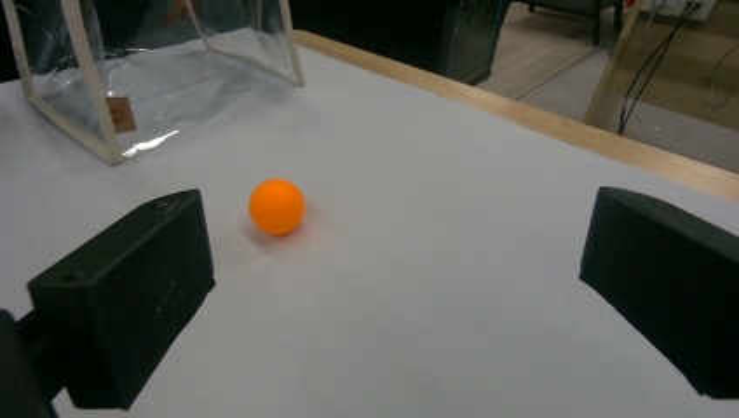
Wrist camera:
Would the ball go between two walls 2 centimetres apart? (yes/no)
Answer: no
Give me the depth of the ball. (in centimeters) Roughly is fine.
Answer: 26
